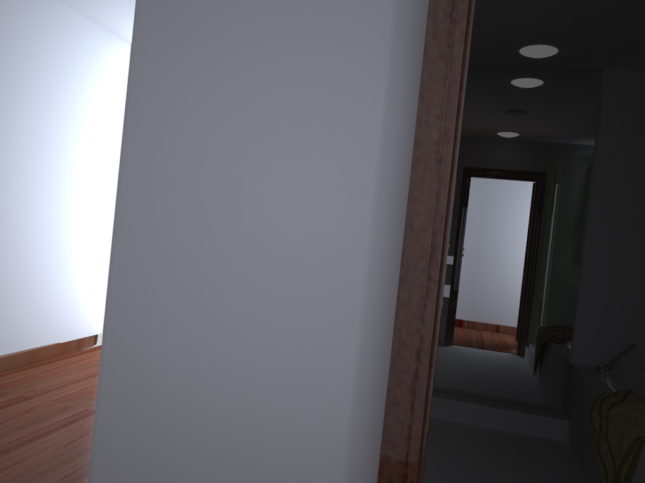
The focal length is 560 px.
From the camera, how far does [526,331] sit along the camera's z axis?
3.63 metres

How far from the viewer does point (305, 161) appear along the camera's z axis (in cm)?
128

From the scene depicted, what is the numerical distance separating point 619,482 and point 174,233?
205 centimetres

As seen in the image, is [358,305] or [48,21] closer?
[358,305]

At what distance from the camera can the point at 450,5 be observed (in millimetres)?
1151

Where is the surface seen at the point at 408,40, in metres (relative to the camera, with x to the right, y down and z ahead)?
(0.19, -0.44, 1.22)

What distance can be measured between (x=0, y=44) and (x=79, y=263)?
161 centimetres

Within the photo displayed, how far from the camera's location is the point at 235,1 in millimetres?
1327

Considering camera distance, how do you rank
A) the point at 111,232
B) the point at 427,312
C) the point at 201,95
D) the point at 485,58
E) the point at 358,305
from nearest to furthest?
the point at 427,312, the point at 358,305, the point at 201,95, the point at 485,58, the point at 111,232

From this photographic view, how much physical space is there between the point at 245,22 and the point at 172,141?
33 centimetres

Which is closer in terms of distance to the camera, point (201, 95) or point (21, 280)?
point (201, 95)

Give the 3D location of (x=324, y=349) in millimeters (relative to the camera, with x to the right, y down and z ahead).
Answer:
(5, 245, 1265)

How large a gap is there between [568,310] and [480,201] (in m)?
0.89

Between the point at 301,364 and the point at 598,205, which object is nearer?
the point at 301,364

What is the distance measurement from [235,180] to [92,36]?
341 centimetres

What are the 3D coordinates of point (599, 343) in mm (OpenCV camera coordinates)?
(1757, 645, 3544)

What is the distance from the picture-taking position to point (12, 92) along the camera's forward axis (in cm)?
344

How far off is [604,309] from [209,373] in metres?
3.01

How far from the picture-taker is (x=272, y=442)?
1.29 meters

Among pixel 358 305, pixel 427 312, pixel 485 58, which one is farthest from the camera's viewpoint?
pixel 485 58

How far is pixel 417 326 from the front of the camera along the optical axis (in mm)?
1161

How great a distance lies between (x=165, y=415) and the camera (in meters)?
1.36

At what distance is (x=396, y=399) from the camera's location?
1.17 m
